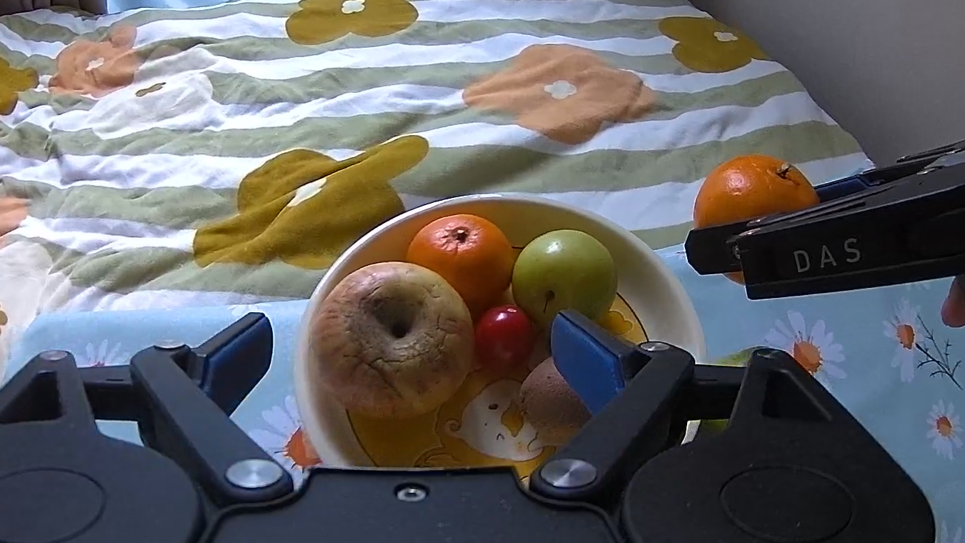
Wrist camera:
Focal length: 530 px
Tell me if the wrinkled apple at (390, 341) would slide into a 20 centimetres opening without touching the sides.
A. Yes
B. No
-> A
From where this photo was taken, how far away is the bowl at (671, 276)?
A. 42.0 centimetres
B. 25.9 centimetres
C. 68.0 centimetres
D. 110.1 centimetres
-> B
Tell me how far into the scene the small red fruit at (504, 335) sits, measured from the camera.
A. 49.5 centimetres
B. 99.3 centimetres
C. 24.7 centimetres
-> C
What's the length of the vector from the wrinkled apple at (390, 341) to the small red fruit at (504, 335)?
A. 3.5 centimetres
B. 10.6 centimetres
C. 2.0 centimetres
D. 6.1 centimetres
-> D
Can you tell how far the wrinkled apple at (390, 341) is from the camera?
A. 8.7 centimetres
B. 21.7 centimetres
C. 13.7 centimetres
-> B
